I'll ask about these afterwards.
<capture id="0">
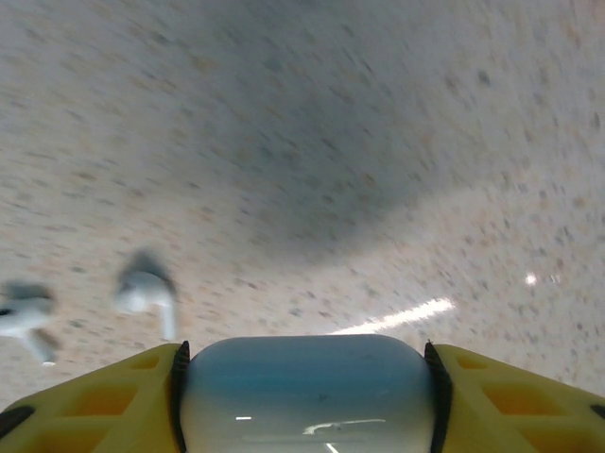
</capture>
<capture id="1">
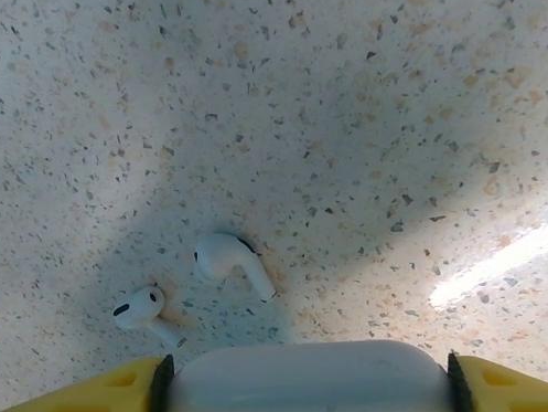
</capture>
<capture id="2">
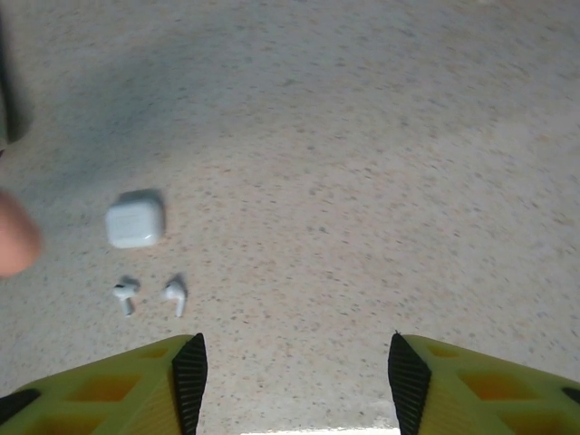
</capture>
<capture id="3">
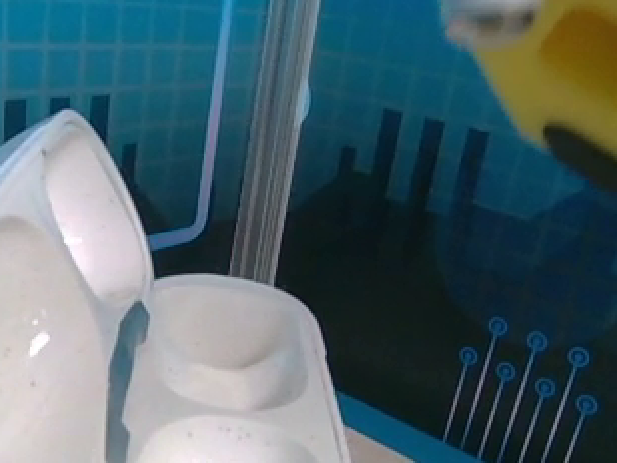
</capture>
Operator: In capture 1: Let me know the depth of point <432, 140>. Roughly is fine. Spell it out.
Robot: one hundred ten millimetres
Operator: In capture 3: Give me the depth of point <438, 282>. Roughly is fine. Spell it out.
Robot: seven hundred seventy-five millimetres
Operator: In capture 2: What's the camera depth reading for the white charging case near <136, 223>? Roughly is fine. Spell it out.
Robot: three hundred twenty-three millimetres
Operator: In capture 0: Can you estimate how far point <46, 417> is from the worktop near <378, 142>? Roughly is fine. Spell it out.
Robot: one hundred eighteen millimetres
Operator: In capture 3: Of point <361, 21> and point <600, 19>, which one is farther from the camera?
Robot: point <361, 21>
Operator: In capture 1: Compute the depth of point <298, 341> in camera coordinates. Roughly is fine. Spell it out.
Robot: one hundred sixty-six millimetres
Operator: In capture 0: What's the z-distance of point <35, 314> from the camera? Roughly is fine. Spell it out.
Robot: one hundred fifty-two millimetres
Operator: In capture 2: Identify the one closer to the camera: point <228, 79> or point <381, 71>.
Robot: point <381, 71>
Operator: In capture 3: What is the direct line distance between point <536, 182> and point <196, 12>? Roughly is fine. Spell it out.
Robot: three hundred thirty-six millimetres
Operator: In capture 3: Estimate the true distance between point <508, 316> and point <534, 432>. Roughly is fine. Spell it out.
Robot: one hundred ten millimetres
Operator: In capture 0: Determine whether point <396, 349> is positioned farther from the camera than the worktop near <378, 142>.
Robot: no
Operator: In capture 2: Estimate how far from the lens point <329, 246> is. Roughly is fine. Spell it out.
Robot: two hundred eighty-four millimetres
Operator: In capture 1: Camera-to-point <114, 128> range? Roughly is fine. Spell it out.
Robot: one hundred fifty-two millimetres
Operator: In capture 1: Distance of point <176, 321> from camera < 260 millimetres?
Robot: yes
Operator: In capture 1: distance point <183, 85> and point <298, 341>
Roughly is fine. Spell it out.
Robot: one hundred two millimetres
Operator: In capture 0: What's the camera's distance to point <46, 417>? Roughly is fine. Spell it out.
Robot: sixty millimetres
